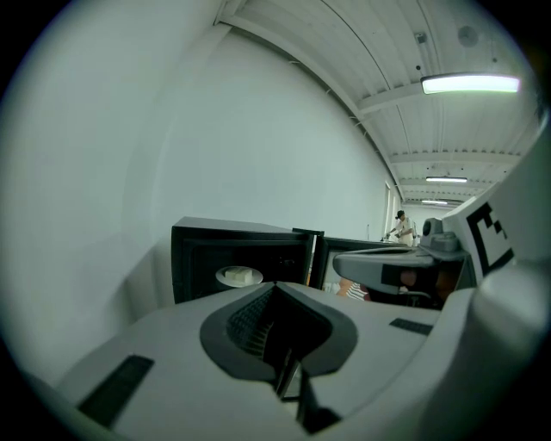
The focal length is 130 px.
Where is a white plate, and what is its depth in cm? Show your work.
Pixel: (256, 276)
Edges: (216, 276), (263, 276)
Size in the image = 263 − 216 = 47 px
Real size ≈ 13.8 cm
Depth = focal length × real size / size in the image = 130 × 13.8 / 47 = 38.2 cm
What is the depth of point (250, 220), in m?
0.770
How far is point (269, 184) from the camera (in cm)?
82.9
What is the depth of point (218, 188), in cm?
64.5
